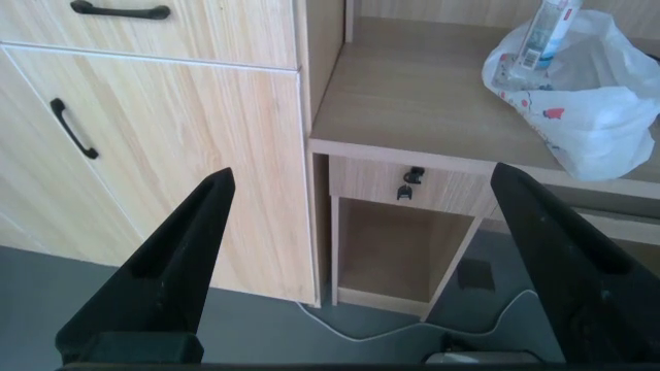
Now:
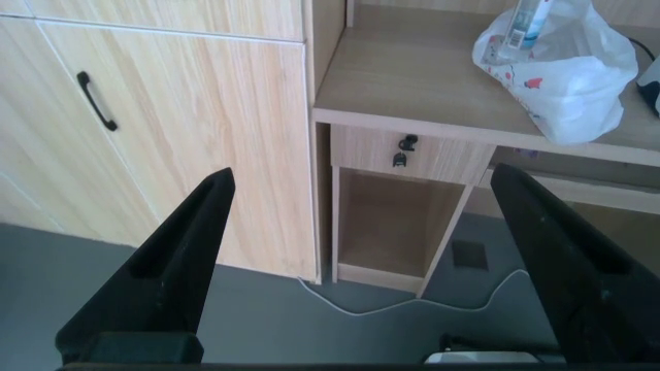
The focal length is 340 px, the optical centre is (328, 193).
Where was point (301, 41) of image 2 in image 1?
[295, 69]
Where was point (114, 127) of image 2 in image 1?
[95, 155]
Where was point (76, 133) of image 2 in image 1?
[55, 160]
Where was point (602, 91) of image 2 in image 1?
[633, 124]
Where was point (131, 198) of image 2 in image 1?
[118, 224]
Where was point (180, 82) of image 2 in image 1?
[164, 111]
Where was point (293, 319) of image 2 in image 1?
[291, 346]
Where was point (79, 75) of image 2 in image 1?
[53, 102]
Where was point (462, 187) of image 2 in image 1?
[471, 218]
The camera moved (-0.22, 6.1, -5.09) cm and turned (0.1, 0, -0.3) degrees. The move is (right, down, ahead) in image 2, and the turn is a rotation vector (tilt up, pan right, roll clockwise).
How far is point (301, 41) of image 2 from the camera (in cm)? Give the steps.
In image 1: (295, 69)
Lens distortion: small
With the camera's turn undone = (295, 69) rotated by (-0.1, 0, 0.3) degrees = (296, 70)
Shift in y = 70 - 41 = 29 px
Pixels from centre = 70 - 193 = -123 px
Depth = (focal length × move down - pixels from centre × move ahead) / shift = (340 × 6.1 - (-123) × (-5.09)) / 29 = (2074 - 626.07) / 29 = 1447.93 / 29 = 49.9 cm
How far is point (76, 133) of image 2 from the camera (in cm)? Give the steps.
In image 1: (55, 160)
Lens distortion: small
With the camera's turn undone = (55, 160) rotated by (-0.1, 0, 0.3) degrees = (55, 159)
Shift in y = 159 - 133 = 26 px
Pixels from centre = 159 - 193 = -34 px
Depth = (focal length × move down - pixels from centre × move ahead) / shift = (340 × 6.1 - (-34) × (-5.09)) / 26 = (2074 - 173.06) / 26 = 1900.94 / 26 = 73.1 cm
